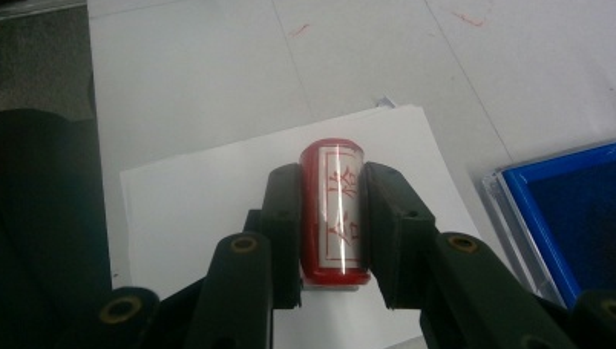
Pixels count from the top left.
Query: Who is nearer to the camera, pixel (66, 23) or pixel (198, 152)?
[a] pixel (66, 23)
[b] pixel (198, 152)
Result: [b]
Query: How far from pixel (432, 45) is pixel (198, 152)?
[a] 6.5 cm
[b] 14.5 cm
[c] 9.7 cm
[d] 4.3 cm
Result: [b]
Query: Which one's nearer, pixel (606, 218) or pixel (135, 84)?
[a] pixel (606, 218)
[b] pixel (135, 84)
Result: [a]
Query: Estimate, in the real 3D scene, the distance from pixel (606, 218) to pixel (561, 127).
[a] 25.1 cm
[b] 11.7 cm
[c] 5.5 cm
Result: [c]
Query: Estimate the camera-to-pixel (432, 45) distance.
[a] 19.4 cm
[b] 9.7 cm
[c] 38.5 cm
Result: [a]
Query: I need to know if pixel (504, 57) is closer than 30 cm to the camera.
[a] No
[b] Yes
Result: [b]
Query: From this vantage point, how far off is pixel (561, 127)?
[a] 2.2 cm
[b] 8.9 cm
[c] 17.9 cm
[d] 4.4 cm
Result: [c]
